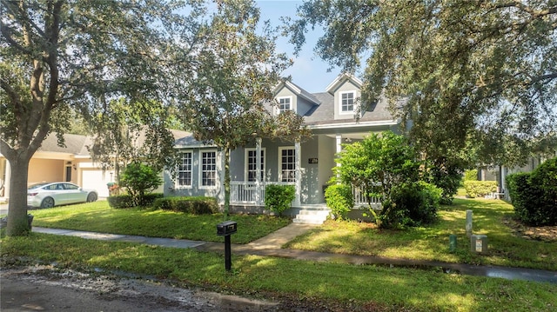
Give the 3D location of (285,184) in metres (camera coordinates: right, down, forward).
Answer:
(0.28, 1.22, 14.12)

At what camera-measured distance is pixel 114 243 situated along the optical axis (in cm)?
895

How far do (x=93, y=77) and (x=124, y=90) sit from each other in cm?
159

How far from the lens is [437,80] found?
25.8 ft

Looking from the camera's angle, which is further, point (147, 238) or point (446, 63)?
point (147, 238)

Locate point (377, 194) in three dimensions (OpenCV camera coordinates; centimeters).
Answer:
(304, 118, 1020)

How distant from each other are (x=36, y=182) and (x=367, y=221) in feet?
79.7

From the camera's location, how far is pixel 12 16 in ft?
23.6

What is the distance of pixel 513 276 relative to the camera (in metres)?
6.14

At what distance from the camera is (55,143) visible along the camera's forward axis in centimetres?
2509

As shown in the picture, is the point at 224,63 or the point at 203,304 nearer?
the point at 203,304

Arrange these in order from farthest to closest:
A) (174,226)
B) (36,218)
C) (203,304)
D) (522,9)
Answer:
(36,218) > (174,226) > (522,9) > (203,304)

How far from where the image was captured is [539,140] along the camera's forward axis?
8617mm

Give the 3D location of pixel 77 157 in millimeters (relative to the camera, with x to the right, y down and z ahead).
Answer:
(-14796, 128, 24344)

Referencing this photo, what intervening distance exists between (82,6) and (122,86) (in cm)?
193

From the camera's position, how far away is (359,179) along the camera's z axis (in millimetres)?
10438

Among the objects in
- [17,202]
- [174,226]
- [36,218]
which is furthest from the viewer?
[36,218]

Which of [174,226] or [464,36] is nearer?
[464,36]

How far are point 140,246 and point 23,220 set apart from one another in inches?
153

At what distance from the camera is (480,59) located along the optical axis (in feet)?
26.9

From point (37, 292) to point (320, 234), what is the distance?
22.5ft

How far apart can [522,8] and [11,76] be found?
45.1ft

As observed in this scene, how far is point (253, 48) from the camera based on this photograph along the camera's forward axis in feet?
34.2
